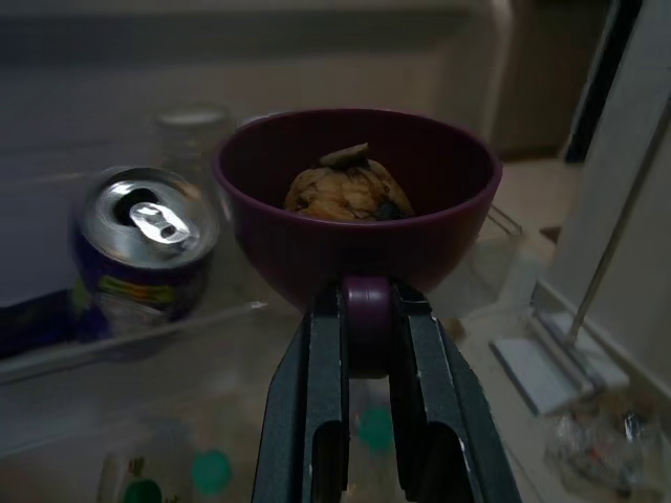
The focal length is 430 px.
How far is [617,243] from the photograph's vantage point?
903mm

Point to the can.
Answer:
[147, 247]

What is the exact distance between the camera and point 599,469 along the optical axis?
881mm

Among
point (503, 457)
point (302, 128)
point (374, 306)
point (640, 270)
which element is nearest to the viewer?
point (503, 457)

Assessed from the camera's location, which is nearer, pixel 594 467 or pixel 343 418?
pixel 343 418

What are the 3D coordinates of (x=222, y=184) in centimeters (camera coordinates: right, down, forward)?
(-3.6, -2.0, 13.3)

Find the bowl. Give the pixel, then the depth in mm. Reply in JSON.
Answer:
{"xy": [356, 199], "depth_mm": 167}

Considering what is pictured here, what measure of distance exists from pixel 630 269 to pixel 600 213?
0.13 m

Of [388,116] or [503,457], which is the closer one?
[503,457]

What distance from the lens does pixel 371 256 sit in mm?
116

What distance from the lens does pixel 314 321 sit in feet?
0.27

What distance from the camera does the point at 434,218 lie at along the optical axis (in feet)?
0.38

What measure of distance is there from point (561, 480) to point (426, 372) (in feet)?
3.38

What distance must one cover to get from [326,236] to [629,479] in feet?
3.47

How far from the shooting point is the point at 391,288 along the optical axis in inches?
4.05

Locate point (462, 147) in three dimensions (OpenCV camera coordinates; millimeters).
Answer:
(50, -42, 175)

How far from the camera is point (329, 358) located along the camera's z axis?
0.07 meters

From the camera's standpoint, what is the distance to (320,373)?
0.236ft
